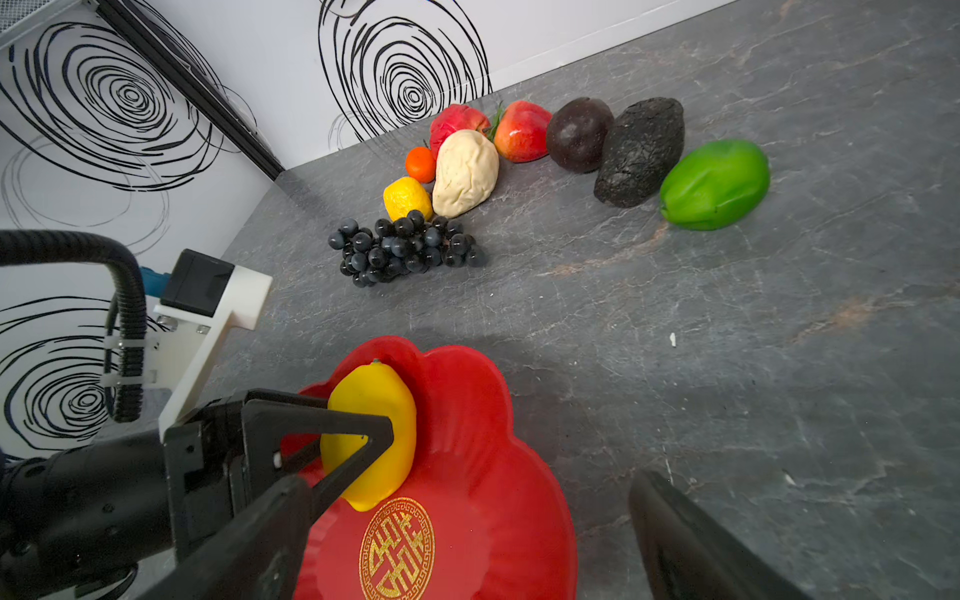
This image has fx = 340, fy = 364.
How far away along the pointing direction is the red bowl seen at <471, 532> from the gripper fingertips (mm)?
about 64 mm

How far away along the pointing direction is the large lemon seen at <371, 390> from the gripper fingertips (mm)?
about 113 mm

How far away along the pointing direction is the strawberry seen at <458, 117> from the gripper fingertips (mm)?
about 360 mm

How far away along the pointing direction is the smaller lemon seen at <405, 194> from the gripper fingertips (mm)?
about 322 mm

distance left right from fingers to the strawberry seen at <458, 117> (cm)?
left by 1.7 cm

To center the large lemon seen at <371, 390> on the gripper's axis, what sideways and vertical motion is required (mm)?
left by 68 mm, then down by 64 mm

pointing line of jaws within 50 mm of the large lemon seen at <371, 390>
no

